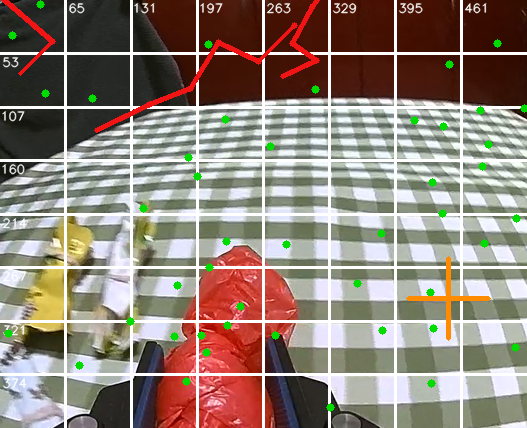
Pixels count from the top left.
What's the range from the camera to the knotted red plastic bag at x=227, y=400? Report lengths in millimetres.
90 mm

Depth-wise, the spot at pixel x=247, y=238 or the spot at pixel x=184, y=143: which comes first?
the spot at pixel x=247, y=238

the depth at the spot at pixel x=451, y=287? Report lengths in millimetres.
188 mm

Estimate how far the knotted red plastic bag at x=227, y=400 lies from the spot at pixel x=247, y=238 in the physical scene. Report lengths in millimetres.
139 mm

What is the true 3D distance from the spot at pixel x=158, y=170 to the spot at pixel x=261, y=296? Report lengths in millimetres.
223 mm

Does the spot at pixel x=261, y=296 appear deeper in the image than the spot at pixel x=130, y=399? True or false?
true

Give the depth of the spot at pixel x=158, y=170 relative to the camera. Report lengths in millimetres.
319 mm

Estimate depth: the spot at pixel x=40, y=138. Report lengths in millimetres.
1236 mm

